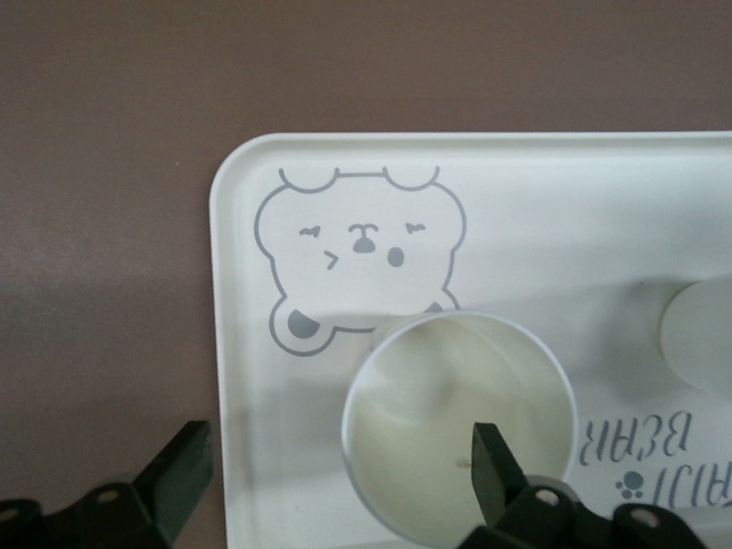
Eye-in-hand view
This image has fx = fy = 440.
The tray at <229, 343> lies at roughly 21 cm from the camera.
The white cup at <456, 423> sits 21 cm from the camera.
The distance from the tray at <229, 343> to the white cup at <456, 423> is 11 cm.
The camera sees the surface at <488, 468> at a depth of 13 cm.
Going straight from the surface at <488, 468> to the surface at <378, 120> covers 16 cm.
Going straight from the surface at <467, 291> to the surface at <428, 124> covers 9 cm.
